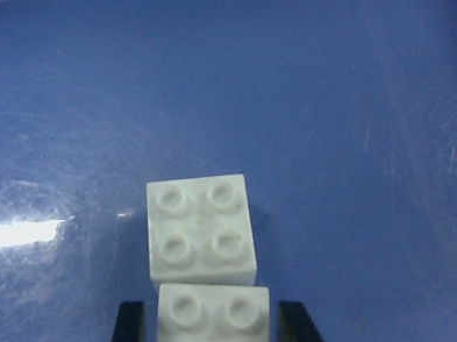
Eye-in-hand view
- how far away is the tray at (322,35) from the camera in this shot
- Approx. 0.226m
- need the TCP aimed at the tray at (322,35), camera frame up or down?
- Up
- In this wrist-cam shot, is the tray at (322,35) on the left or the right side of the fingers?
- Right
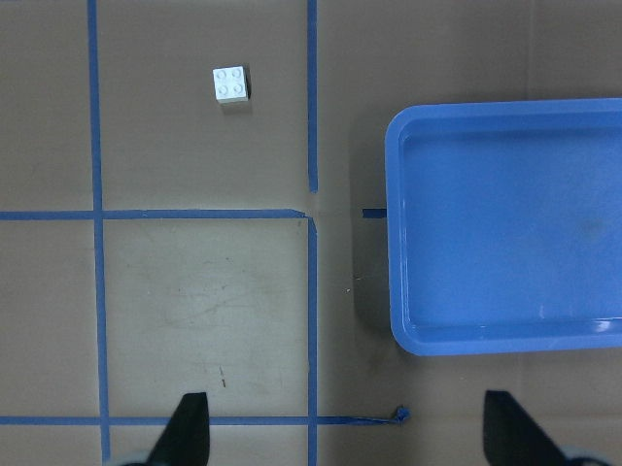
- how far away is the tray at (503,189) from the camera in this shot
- Approx. 0.504m
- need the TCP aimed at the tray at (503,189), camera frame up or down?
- Up
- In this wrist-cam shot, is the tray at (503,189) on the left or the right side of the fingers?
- Right
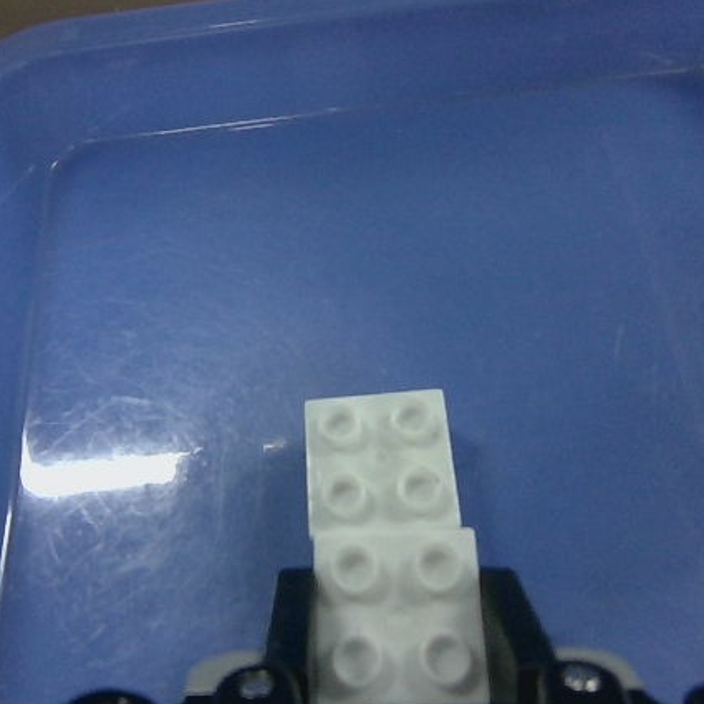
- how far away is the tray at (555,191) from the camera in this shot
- Approx. 0.227m
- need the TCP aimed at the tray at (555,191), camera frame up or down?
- Up
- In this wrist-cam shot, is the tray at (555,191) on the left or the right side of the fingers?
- Right
